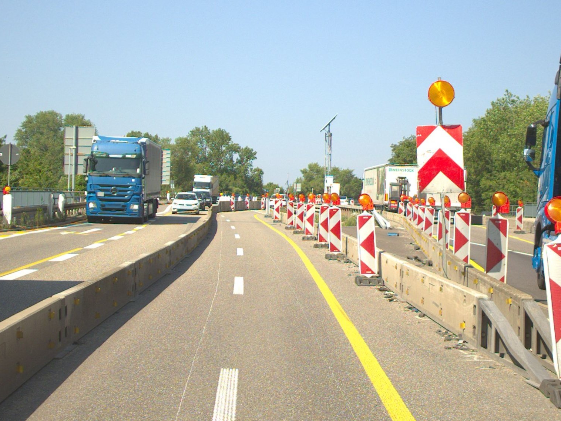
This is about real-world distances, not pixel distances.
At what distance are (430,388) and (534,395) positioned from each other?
82cm

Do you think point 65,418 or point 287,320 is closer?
point 65,418

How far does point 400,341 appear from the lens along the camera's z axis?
13.3 meters

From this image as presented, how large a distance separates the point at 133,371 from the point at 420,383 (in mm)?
2497

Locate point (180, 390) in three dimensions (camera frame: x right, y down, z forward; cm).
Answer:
(-78, 139, 983)

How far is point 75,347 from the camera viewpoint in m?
11.9

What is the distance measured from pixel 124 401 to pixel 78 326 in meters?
2.92

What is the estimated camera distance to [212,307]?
56.0 ft

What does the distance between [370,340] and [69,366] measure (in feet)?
11.6

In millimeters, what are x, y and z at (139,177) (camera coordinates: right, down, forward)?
(-6420, -1494, 57666)

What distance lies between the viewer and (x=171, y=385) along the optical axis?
10152 mm

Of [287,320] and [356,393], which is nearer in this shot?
[356,393]

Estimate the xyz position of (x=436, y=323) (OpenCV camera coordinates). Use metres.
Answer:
(1.89, 1.35, 15.35)

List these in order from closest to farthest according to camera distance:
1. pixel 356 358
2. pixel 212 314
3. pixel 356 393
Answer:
pixel 356 393 → pixel 356 358 → pixel 212 314

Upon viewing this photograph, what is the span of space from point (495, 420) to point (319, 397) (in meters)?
1.54

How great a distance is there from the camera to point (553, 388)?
9437 millimetres

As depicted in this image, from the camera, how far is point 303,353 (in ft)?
40.3

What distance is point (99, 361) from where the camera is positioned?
11.5m

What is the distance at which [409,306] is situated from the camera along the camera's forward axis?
17452mm

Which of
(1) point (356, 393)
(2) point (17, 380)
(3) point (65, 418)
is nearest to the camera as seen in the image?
(3) point (65, 418)

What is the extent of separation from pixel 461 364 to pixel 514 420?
280 cm

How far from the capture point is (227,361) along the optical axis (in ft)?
38.2

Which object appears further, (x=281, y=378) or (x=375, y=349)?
(x=375, y=349)
